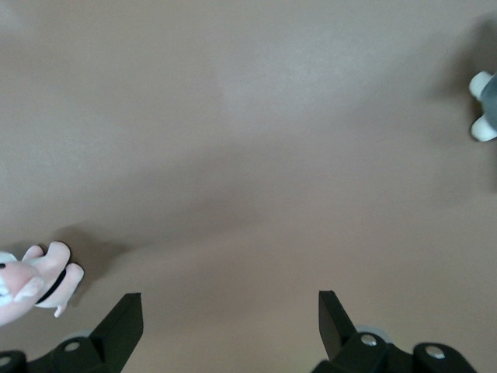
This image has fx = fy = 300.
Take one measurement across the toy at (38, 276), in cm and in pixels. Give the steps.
Physical size ≈ 11.9 cm
Opposite edges: (33, 245), (43, 307)
Size in pixels = √((43 - 33)² + (307 - 245)²) = 63 px
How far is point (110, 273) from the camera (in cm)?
59.8
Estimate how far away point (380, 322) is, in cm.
60.3
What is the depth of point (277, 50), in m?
0.486
